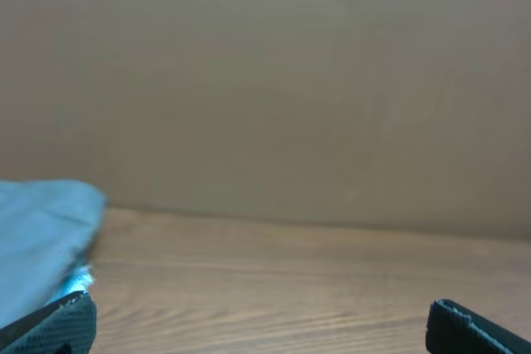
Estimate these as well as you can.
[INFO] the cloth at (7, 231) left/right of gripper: left
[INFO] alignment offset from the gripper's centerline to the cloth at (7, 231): left 12.0 in, then down 6.2 in
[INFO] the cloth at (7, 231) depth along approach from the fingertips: 10.9 in
